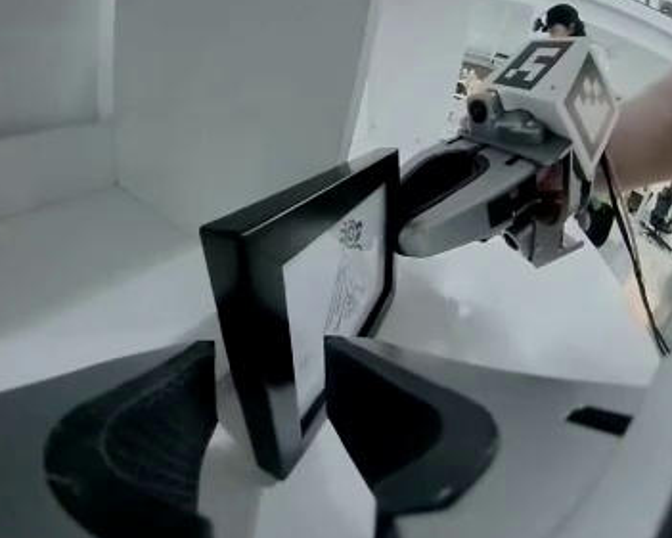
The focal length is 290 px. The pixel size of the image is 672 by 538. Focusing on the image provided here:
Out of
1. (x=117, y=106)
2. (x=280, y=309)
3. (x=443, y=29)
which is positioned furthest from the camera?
(x=443, y=29)

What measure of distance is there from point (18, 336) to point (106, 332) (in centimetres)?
5.1

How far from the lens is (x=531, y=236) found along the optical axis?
21.5 centimetres

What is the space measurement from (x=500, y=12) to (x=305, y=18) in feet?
16.800

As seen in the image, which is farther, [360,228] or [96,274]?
[96,274]

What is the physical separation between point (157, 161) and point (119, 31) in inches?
4.77

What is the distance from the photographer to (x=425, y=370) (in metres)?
0.078

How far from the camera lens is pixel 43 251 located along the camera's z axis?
0.141 meters

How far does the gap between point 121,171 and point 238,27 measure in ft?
0.632

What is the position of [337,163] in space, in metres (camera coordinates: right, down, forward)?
(0.002, -0.047, 0.127)

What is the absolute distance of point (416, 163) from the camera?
8.83 inches

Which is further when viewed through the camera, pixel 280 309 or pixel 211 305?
pixel 211 305

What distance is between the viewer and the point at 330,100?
0.112m

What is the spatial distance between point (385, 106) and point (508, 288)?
63.6 centimetres

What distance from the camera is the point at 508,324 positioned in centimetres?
24.2

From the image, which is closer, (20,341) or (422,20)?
(20,341)

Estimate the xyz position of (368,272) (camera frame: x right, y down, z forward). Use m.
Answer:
(0.016, 0.002, 0.145)

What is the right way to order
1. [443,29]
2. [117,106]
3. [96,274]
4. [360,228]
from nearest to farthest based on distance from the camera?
[360,228] < [96,274] < [117,106] < [443,29]

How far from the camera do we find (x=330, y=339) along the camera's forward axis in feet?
0.349

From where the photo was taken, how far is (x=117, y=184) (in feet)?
0.739

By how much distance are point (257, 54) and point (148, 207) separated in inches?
6.92

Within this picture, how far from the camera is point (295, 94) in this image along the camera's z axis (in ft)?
0.381

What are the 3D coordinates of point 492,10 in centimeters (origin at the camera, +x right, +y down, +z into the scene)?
(252.5, -344.0, 302.6)
